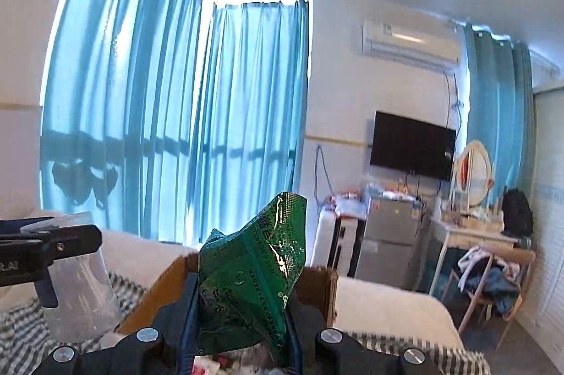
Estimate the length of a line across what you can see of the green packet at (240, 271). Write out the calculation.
Physical span ≈ 3.6 cm
Endpoints: (198, 267), (297, 278)
Apparent span = √((297 − 198)² + (278 − 267)²) = 100 px
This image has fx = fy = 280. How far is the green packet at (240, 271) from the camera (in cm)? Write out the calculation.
Depth = focal length × physical span ÷ apparent span = 280 × 3.6 ÷ 100 = 10.1 cm
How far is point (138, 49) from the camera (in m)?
1.368
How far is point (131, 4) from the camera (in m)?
1.175
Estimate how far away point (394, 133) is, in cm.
181.8
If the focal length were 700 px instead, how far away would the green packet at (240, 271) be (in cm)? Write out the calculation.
Depth = focal length × physical span ÷ apparent span = 700 × 3.6 ÷ 100 = 25.2 cm
